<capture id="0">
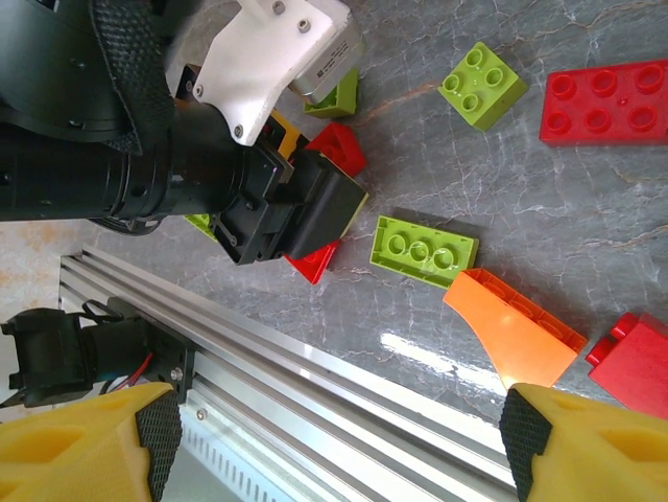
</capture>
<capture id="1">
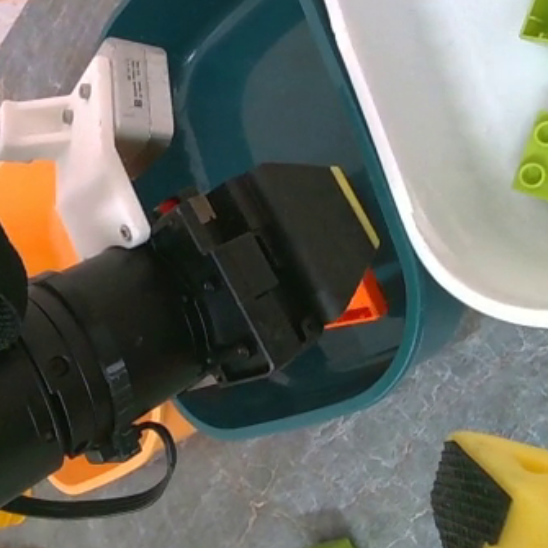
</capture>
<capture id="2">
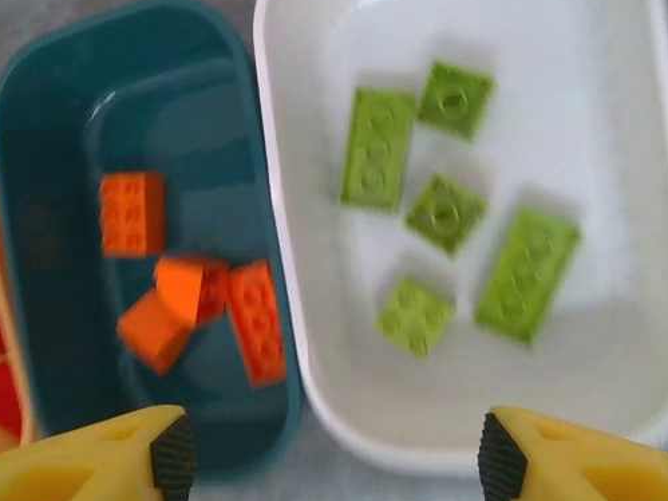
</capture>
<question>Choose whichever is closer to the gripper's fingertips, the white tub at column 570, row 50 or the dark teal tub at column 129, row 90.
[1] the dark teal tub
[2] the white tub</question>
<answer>2</answer>
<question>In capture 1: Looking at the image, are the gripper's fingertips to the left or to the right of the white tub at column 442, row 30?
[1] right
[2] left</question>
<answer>2</answer>
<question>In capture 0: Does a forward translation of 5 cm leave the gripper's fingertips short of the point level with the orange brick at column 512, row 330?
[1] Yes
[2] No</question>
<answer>1</answer>
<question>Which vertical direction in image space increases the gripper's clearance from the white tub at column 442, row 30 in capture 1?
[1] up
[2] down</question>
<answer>2</answer>
